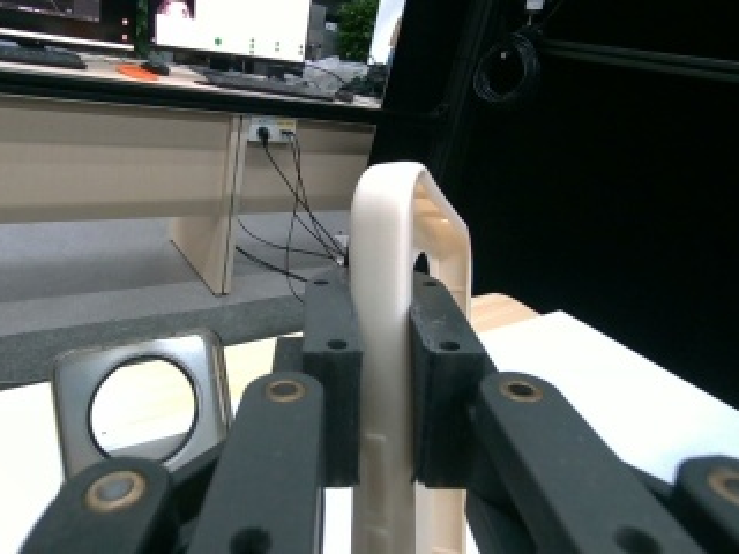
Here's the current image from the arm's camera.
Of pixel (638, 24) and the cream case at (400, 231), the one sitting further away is pixel (638, 24).
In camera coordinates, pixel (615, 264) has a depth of 122 cm.
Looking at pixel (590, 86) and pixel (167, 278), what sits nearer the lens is pixel (590, 86).
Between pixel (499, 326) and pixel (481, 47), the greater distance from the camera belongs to pixel (481, 47).
